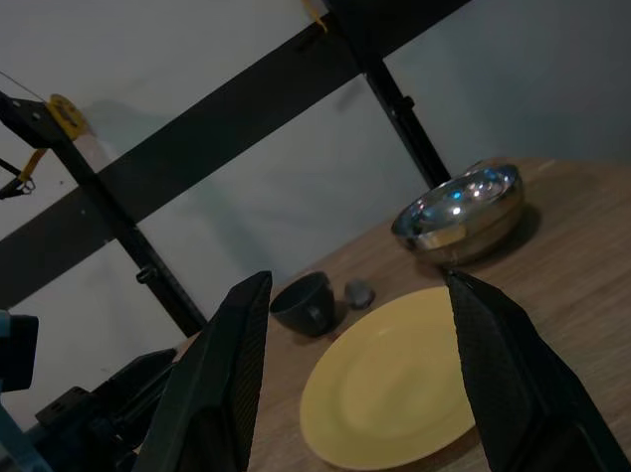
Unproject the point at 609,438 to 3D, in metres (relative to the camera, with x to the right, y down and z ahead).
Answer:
(0.045, 0.031, 0.061)

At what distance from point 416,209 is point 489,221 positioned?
125 mm

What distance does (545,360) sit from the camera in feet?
0.236

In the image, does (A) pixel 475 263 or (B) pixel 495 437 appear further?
(A) pixel 475 263

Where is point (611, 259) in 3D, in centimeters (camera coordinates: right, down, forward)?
(24.0, 1.9, 32.4)

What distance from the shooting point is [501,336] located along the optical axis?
0.077 m

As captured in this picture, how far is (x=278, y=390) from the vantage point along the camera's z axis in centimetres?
46.1

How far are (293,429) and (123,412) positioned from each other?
0.659ft

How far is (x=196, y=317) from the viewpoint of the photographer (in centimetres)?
117.4

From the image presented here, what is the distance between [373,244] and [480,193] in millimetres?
246

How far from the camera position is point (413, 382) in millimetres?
350

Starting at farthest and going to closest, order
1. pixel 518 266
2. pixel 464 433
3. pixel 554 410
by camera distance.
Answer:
pixel 518 266, pixel 464 433, pixel 554 410

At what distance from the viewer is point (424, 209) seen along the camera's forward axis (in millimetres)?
550

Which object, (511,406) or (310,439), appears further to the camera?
(310,439)

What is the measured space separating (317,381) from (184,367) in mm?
369

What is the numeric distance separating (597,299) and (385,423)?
0.611 ft

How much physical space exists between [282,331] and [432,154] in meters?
0.780

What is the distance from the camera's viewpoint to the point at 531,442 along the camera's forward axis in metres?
0.068

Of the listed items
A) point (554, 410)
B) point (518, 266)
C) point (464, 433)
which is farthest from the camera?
point (518, 266)

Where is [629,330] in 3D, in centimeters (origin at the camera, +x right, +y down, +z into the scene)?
(20.0, 6.0, 25.6)

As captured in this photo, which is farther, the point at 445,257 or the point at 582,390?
the point at 445,257

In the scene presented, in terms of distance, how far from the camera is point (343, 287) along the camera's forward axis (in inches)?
24.42

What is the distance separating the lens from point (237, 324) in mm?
79
